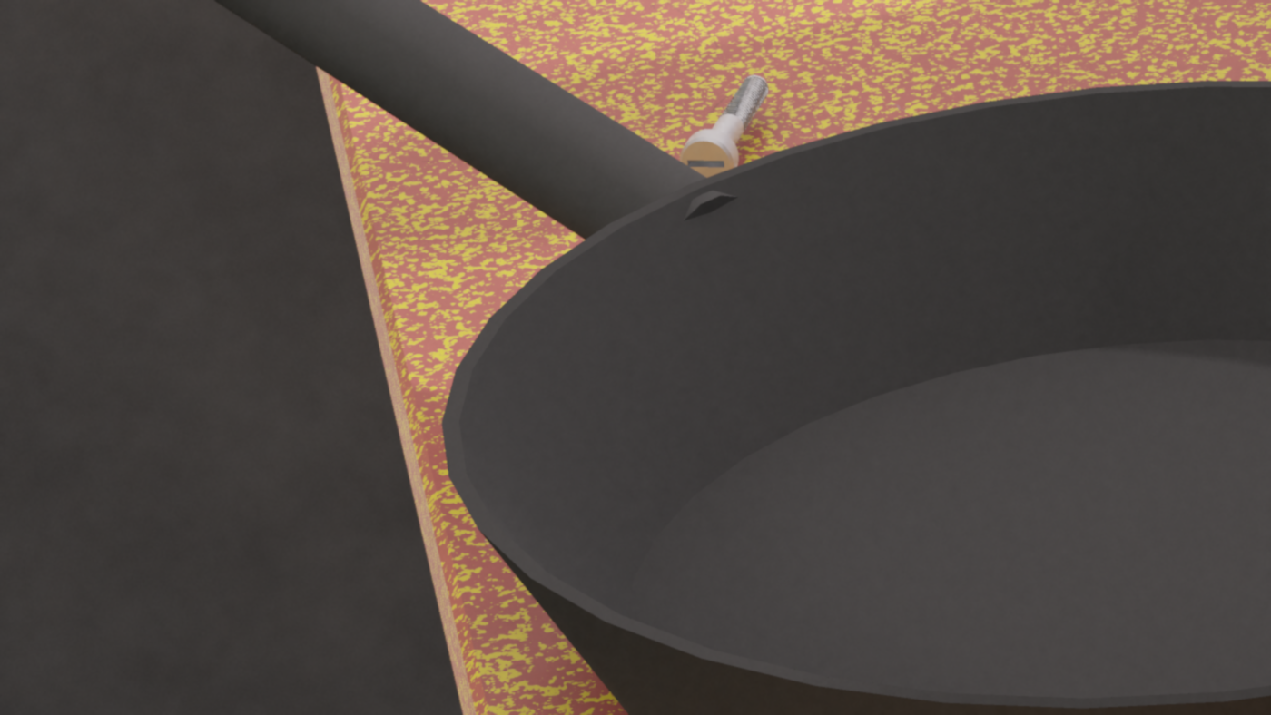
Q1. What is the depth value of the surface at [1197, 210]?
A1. 39.4 inches

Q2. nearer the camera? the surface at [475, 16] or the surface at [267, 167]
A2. the surface at [475, 16]

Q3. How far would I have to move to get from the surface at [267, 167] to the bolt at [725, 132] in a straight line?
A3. 36.9 inches

